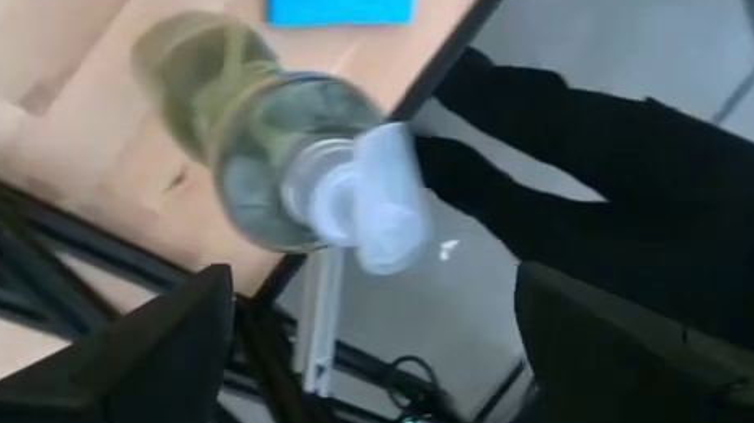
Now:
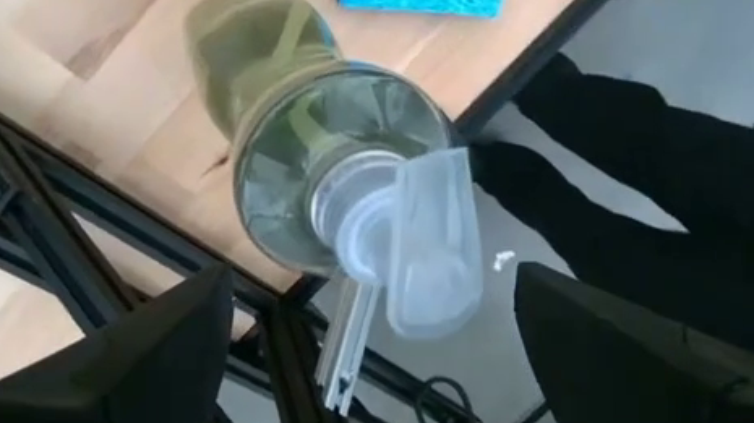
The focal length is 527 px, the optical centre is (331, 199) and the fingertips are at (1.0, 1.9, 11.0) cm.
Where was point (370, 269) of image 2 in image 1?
[341, 232]
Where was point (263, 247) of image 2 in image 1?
[248, 234]
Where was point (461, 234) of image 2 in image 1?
[406, 189]
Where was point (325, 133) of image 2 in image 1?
[287, 132]
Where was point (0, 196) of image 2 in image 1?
out of view
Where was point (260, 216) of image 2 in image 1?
[243, 206]
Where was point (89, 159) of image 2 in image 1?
[52, 193]
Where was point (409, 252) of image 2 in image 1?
[369, 209]
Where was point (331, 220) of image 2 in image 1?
[304, 199]
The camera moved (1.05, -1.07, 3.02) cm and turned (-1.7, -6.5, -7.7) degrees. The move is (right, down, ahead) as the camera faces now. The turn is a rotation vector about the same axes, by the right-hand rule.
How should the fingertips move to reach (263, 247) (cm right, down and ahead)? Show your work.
Match in image 1: (248, 234)
Lens distortion: small
Corrected for the turn = (248, 234) rotated by (1.7, 6.5, 7.7) degrees = (306, 211)
Shift in x = 306 - 263 = 43 px
Pixels from centre = 306 - 331 = -25 px
Depth = (focal length * move right - pixels from centre * move ahead) / shift = (527 * 1.05 - (-25) * 3.02) / 43 = (553.35 - (-75.5)) / 43 = 628.85 / 43 = 14.6 cm
Right of the camera = (x - centre x) * depth / focal length = (263 - 331) * 14.6 / 527 = -1.9 cm
Down from the camera = (y - centre y) * depth / focal length = (247 - 199) * 14.6 / 527 = 1.3 cm
Offset = (right, down, depth) - fingertips = (-1.9, 1.3, 14.6) - (1.0, 1.9, 11.0) = (-2.9, -0.6, 3.6) cm
Would closing now pinch that exact spot? no
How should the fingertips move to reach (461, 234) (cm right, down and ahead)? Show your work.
Match in image 1: (406, 189)
Lens distortion: small
Corrected for the turn = (406, 189) rotated by (1.7, 6.5, 7.7) degrees = (470, 187)
Shift in y = 187 - 234 = -47 px
Pixels from centre = 187 - 199 = -12 px
Depth = (focal length * move down - pixels from centre * move ahead) / shift = (527 * (-1.07) - (-12) * 3.02) / (-47) = (-563.89 - (-36.24)) / (-47) = -527.65 / (-47) = 11.2 cm
Right of the camera = (x - centre x) * depth / focal length = (461 - 331) * 11.2 / 527 = 2.8 cm
Down from the camera = (y - centre y) * depth / focal length = (234 - 199) * 11.2 / 527 = 0.7 cm
Offset = (right, down, depth) - fingertips = (2.8, 0.7, 11.2) - (1.0, 1.9, 11.0) = (1.8, -1.2, 0.2) cm
Would closing now pinch that exact spot? maybe
